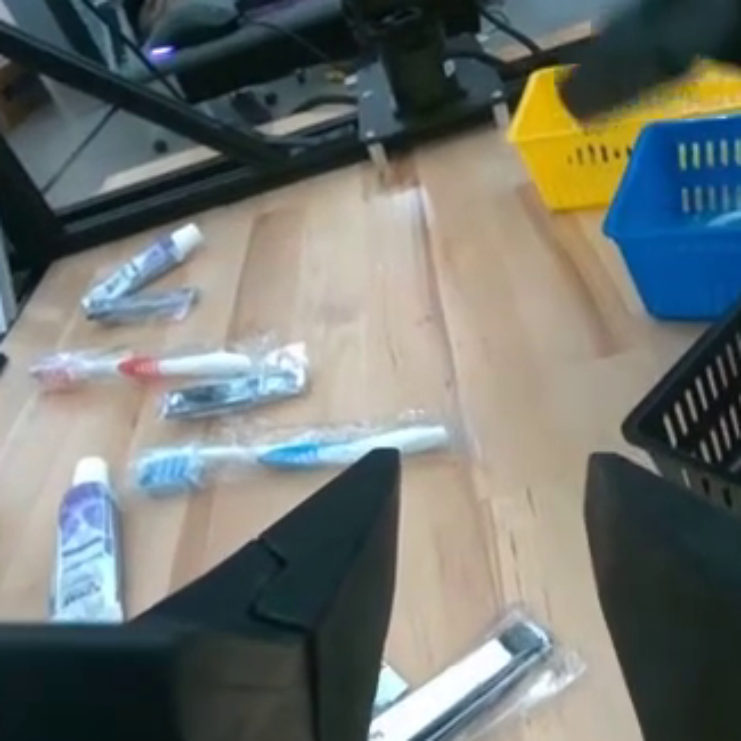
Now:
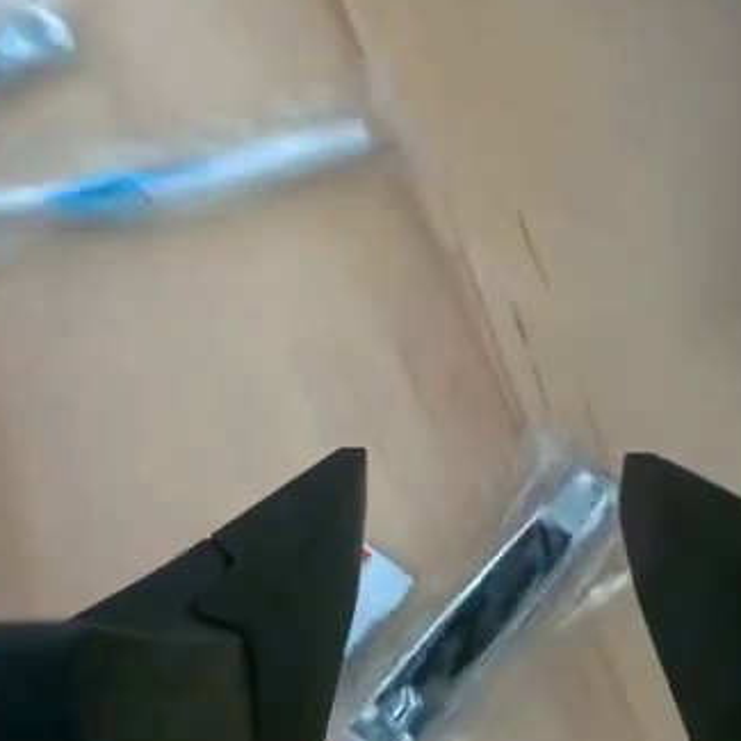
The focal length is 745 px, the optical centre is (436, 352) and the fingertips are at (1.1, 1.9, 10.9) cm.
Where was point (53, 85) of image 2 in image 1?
[290, 402]
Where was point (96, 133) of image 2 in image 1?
[305, 425]
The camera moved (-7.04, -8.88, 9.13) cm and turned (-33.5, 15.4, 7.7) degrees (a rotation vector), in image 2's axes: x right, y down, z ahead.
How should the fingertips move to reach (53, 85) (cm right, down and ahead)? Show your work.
Same point in image 1: (290, 402)
Lens distortion: small
Corrected for the turn = (290, 402) rotated by (33.5, -15.4, -7.7) degrees = (-5, -51)
Parallax in y = -51 - 85 = -136 px
Pixels from centre = -51 - 352 = -403 px
Depth = (focal length * move down - pixels from centre * move ahead) / parallax = (745 * (-8.88) - (-403) * 9.13) / (-136) = (-6615.6 - (-3679.39)) / (-136) = -2936.21 / (-136) = 21.6 cm
Right of the camera = (x - centre x) * depth / focal length = (53 - 436) * 21.6 / 745 = -11.1 cm
Down from the camera = (y - centre y) * depth / focal length = (85 - 352) * 21.6 / 745 = -7.7 cm
From the fingertips = (right, down, depth) - fingertips = (-11.1, -7.7, 21.6) - (1.1, 1.9, 10.9) = (-12.2, -9.6, 10.7) cm
If I closed now, would that point be between the fingertips? no
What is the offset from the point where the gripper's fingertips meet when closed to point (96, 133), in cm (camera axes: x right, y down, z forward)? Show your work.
Same point in image 1: (305, 425)
Lens distortion: small
Corrected for the turn = (305, 425) rotated by (33.5, -15.4, -7.7) degrees = (25, -21)
Parallax in y = -21 - 133 = -154 px
Pixels from centre = -21 - 352 = -373 px
Depth = (focal length * move down - pixels from centre * move ahead) / parallax = (745 * (-8.88) - (-373) * 9.13) / (-154) = (-6615.6 - (-3405.49)) / (-154) = -3210.11 / (-154) = 20.8 cm
Right of the camera = (x - centre x) * depth / focal length = (96 - 436) * 20.8 / 745 = -9.5 cm
Down from the camera = (y - centre y) * depth / focal length = (133 - 352) * 20.8 / 745 = -6.1 cm
From the fingertips = (right, down, depth) - fingertips = (-9.5, -6.1, 20.8) - (1.1, 1.9, 10.9) = (-10.6, -8.0, 9.9) cm
If I closed now, would that point be between the fingertips? no
